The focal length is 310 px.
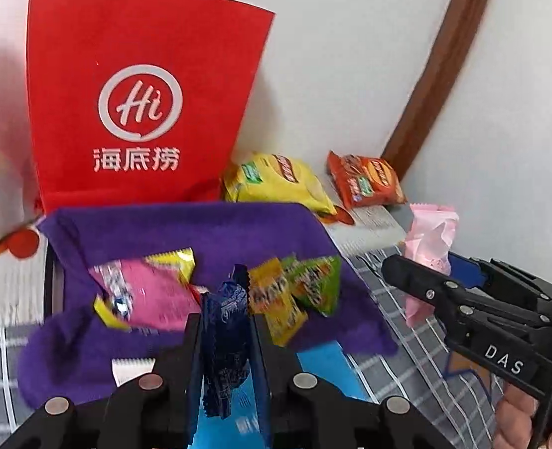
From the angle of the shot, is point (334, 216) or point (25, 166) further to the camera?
point (334, 216)

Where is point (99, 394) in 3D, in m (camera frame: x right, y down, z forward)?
(-0.121, 0.120, 0.165)

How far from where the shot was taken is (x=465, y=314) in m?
0.112

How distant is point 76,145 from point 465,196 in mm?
686

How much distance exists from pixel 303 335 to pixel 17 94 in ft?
1.442

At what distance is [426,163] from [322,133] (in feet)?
0.903

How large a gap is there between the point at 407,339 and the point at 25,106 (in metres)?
0.571

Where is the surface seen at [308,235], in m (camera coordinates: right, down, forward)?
(0.044, 0.014, 0.414)

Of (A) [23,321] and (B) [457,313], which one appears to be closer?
(B) [457,313]

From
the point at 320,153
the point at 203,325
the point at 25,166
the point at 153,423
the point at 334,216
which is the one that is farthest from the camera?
the point at 320,153

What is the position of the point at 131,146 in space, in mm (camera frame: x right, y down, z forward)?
(-148, -84, 288)

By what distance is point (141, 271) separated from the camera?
227 millimetres

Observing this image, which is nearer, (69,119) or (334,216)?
(69,119)

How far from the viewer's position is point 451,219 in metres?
0.169

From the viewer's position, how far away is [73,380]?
16.9cm

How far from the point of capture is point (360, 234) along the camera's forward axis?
1.667 feet

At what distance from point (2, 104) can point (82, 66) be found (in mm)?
142

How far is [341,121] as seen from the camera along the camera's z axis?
1.869 ft

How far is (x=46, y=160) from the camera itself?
0.802ft

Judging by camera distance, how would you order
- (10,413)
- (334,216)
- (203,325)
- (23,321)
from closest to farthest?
(203,325), (10,413), (23,321), (334,216)

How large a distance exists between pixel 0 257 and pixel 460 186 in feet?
2.601

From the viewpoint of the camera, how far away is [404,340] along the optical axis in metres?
0.350

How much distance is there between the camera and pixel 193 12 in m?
0.220
